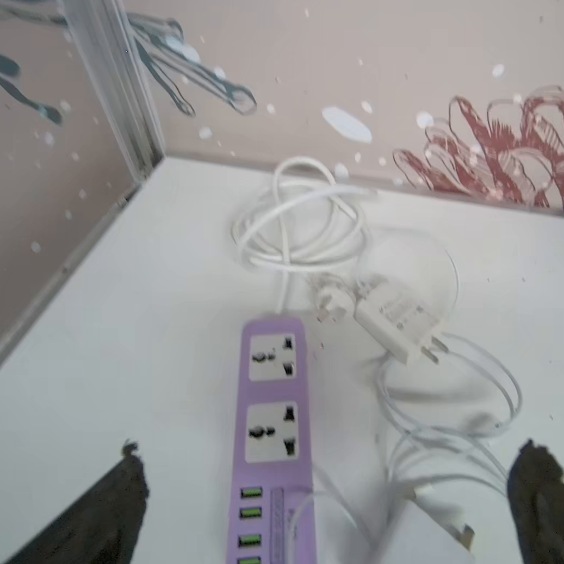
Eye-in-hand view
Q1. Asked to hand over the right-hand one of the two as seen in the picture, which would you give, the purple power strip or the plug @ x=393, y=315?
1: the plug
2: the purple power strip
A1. 1

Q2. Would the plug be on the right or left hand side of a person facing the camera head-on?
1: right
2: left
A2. 2

